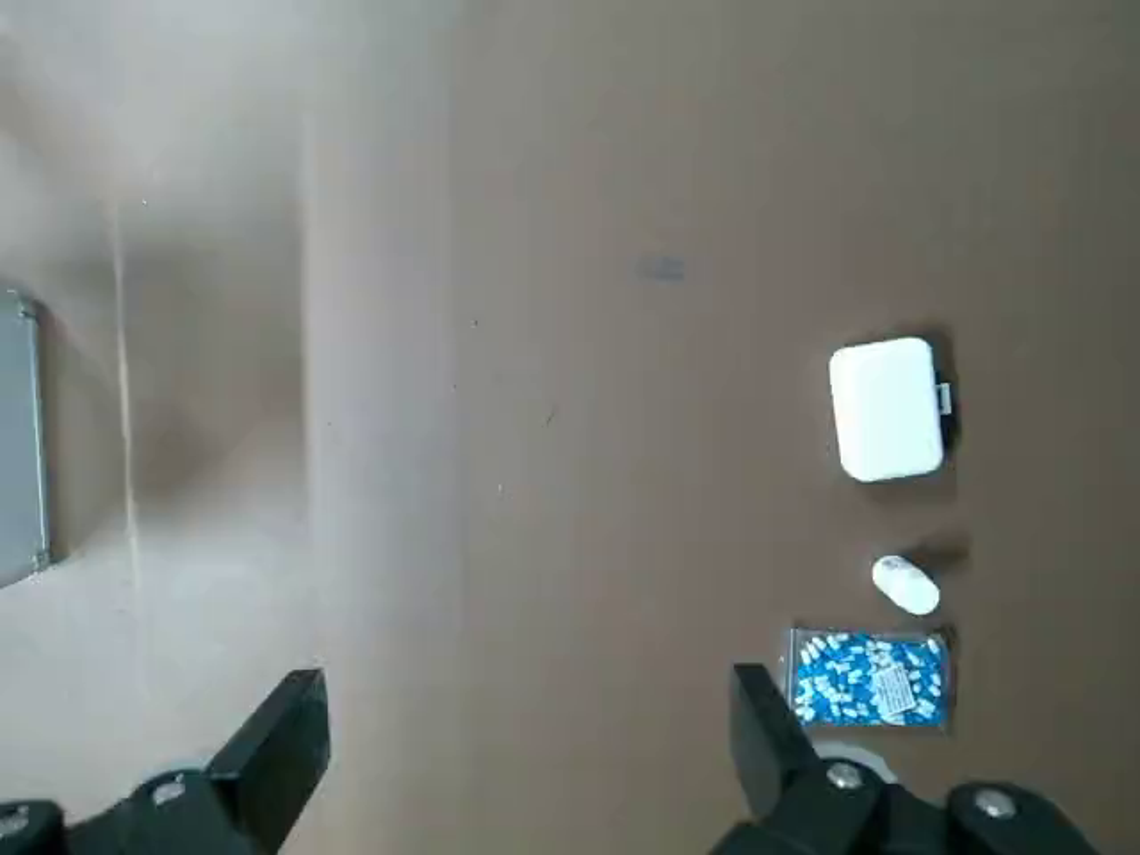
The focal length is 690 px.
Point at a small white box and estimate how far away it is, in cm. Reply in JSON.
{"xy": [884, 383], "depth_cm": 53.1}
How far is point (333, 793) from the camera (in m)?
0.627
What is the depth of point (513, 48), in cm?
55.1
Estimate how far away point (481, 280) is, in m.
0.572
